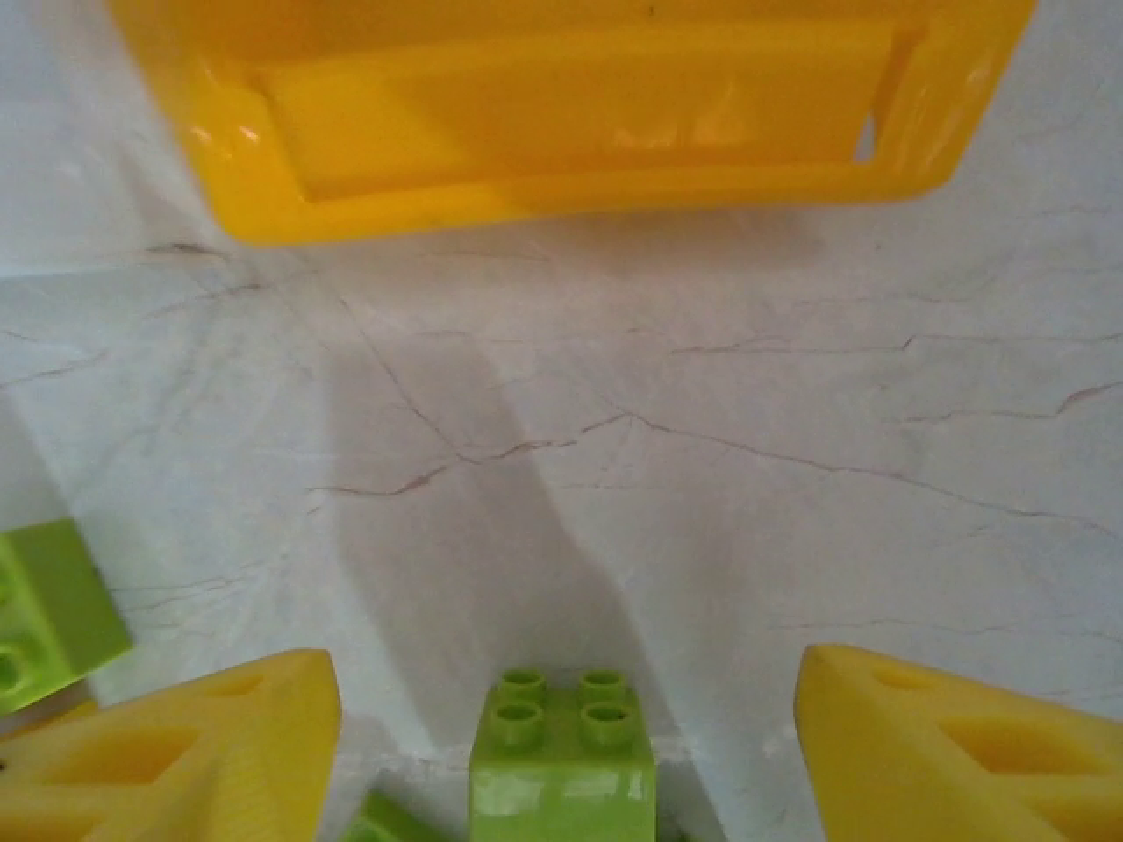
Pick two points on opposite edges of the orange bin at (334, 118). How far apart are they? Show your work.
Real size ≈ 11.7 cm
Edges: (172, 121), (976, 121)
Size in pixels = 976 − 172 = 804 px
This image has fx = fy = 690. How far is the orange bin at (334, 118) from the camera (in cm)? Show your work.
Depth = focal length × real size / size in pixels = 690 × 11.7 / 804 = 10.0 cm
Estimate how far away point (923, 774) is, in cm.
6.2
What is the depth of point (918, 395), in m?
0.143
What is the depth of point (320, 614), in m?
0.146
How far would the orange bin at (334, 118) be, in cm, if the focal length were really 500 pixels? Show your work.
Depth = focal length × real size / size in pixels = 500 × 11.7 / 804 = 7.3 cm
